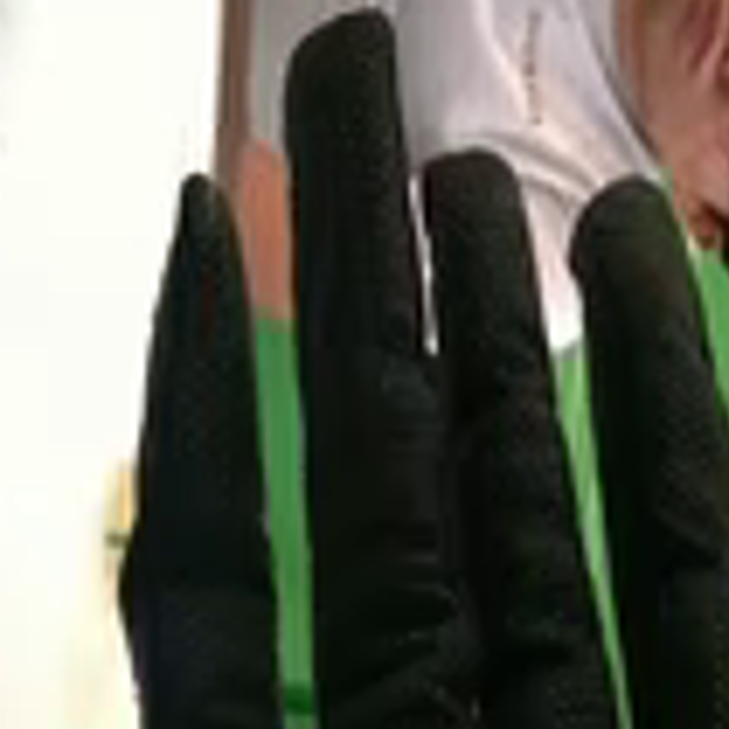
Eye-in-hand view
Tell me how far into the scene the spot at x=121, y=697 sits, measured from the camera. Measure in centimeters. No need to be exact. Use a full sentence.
Seen from the camera, the spot at x=121, y=697 lies at a depth of 41 centimeters.

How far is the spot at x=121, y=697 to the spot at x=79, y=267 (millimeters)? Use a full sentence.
The distance separating the spot at x=121, y=697 and the spot at x=79, y=267 is roughly 134 millimeters.

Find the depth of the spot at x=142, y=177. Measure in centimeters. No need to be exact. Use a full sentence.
Relative to the camera, the spot at x=142, y=177 sits at a depth of 39 centimeters.

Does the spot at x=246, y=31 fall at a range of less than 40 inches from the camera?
yes

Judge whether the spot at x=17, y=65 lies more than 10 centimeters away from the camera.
yes

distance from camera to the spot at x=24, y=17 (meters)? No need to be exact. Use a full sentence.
The spot at x=24, y=17 lies at roughly 0.29 meters from the camera.

